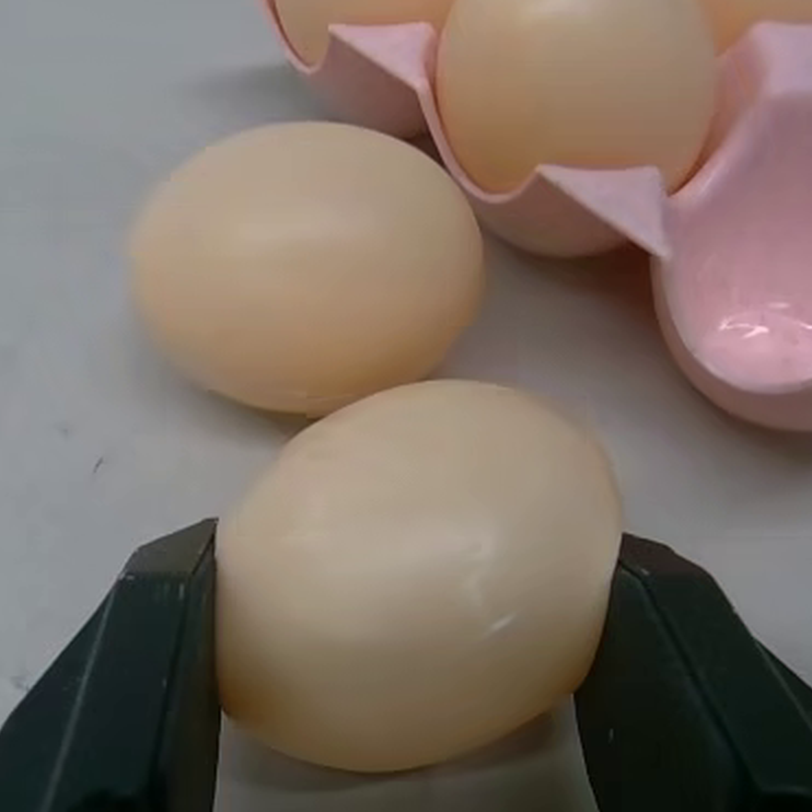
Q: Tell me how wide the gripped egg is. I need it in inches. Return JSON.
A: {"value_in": 1.5}
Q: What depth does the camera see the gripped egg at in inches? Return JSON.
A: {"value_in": 3.2}
